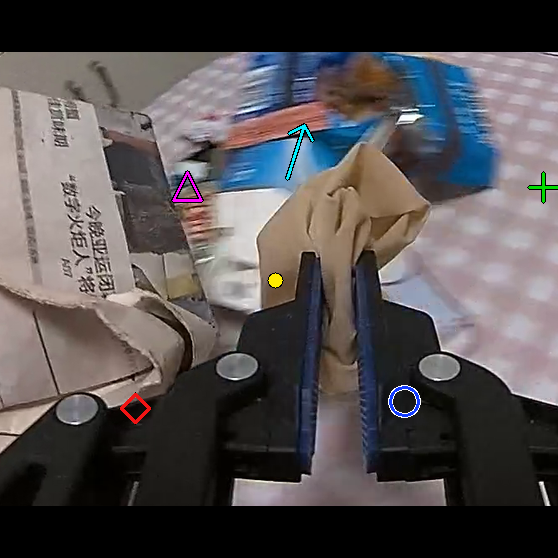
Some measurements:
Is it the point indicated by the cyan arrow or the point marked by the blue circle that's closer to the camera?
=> Should be the point marked by the blue circle.
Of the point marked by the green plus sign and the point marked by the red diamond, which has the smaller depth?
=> Closer: the point marked by the red diamond
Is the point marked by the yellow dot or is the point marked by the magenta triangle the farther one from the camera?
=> The point marked by the magenta triangle is deeper.
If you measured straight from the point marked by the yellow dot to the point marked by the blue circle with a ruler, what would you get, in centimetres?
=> They're about 6.3 cm apart.
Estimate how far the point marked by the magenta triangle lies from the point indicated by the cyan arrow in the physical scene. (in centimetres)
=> It's about 11.5 cm.
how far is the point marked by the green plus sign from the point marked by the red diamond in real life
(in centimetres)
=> Roughly 25.4 cm in a straight line.
